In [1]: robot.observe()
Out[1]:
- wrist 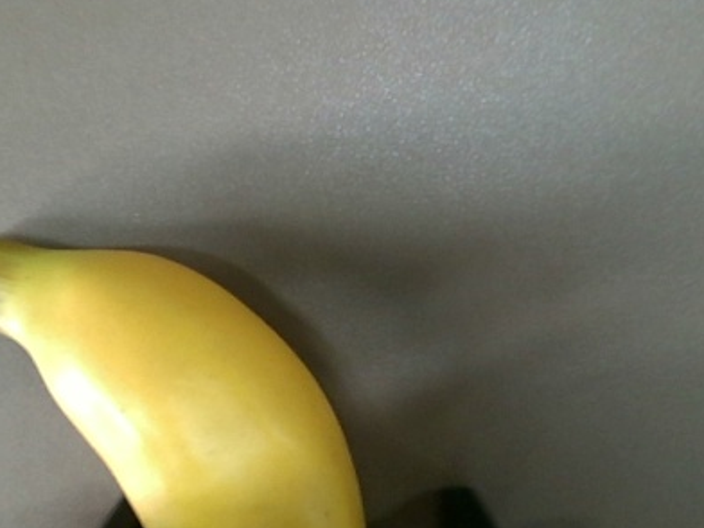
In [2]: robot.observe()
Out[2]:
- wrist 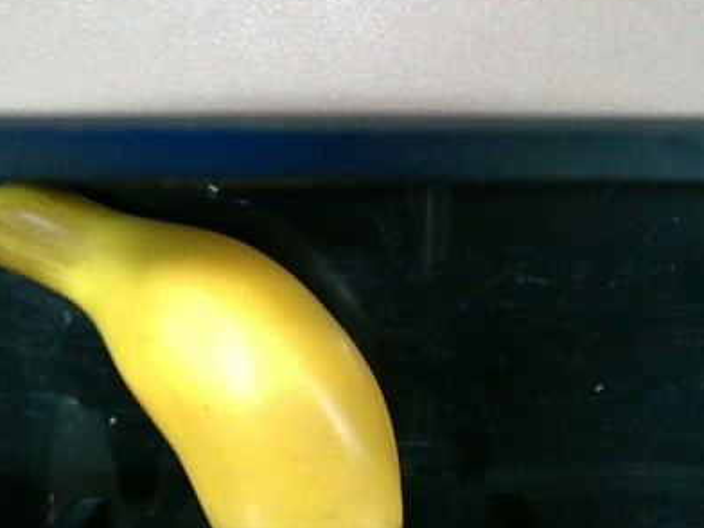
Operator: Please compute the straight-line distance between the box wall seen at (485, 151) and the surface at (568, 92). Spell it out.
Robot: two centimetres
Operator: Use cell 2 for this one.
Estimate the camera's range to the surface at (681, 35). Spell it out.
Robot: fourteen centimetres
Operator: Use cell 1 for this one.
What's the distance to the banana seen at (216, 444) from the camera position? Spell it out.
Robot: twelve centimetres
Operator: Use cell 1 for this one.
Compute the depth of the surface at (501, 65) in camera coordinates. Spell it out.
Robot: thirteen centimetres
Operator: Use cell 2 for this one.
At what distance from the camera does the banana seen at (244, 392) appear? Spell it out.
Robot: twelve centimetres
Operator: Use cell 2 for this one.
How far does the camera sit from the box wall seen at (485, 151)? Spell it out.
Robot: fourteen centimetres
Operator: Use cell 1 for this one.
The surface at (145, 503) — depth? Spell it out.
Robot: twelve centimetres
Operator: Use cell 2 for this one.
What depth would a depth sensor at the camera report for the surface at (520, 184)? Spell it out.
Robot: fourteen centimetres
